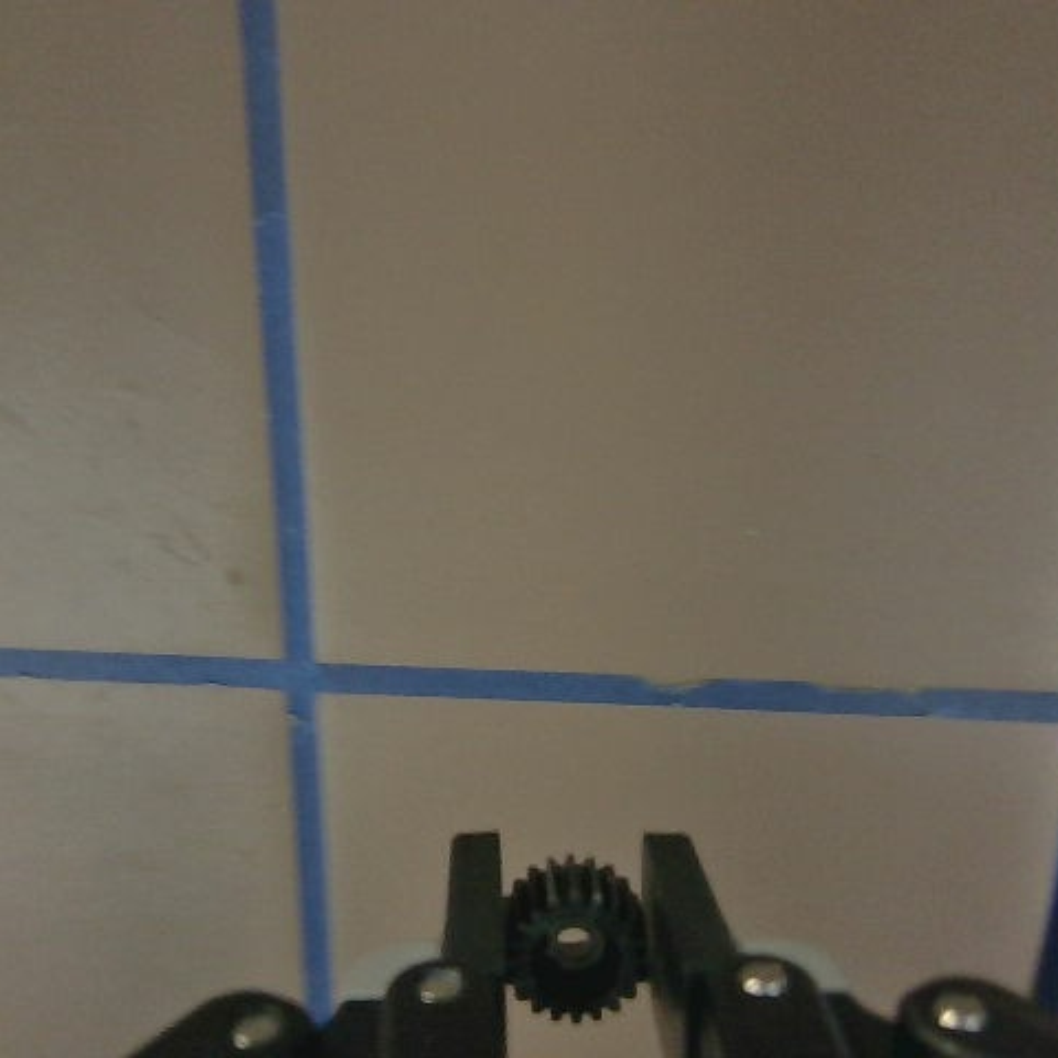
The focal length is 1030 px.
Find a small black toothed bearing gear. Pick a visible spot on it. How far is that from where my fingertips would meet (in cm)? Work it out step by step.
Where the fingertips would meet: pixel (571, 898), depth ≈ 16.0 cm
Small black toothed bearing gear: pixel (571, 913), depth ≈ 13.4 cm
Forward = object depth - fingertip depth = 13.4 - 16.0 = -2.6 cm
Right of the fingertips ≈ -0.2 cm
Down from the fingertips ≈ -0.7 cm
Distance = √(forward² + right² + down²) = √((-2.6)² + (-0.2)² + (-0.7)²) = 2.7 cm
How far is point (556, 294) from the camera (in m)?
0.28
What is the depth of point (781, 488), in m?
0.29
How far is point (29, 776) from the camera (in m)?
0.34
